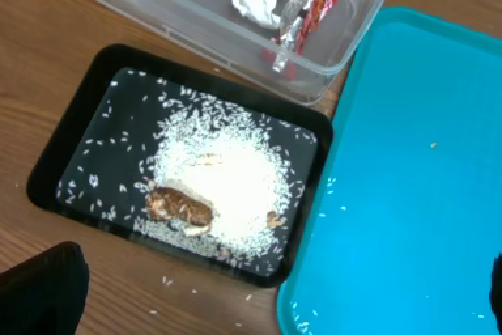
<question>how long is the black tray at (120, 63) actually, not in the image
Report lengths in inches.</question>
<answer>11.0</answer>
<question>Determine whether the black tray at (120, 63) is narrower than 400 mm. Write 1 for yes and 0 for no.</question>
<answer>1</answer>
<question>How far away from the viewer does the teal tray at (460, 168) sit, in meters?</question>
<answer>0.485</answer>
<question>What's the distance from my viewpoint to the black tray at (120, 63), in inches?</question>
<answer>19.0</answer>
